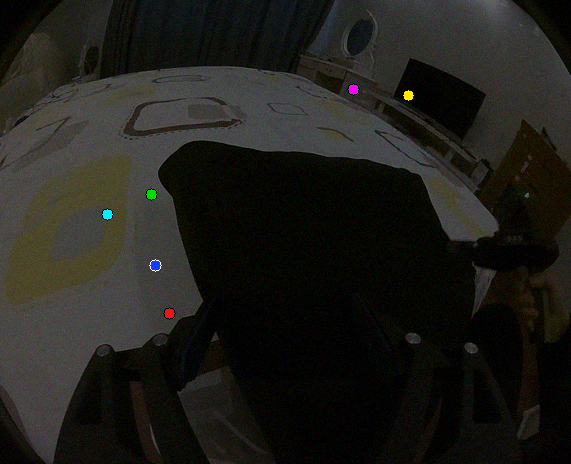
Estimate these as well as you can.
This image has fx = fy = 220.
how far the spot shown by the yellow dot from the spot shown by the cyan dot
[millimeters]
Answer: 2326
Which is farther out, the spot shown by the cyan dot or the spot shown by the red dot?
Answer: spot shown by the cyan dot
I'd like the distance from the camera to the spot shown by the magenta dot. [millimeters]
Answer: 1936
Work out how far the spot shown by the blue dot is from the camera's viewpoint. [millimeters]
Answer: 150
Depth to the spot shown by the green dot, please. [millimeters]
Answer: 200
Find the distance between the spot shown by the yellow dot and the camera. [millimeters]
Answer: 1516
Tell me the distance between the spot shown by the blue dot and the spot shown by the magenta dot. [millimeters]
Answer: 2590
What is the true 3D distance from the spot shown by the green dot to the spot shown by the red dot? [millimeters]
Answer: 137
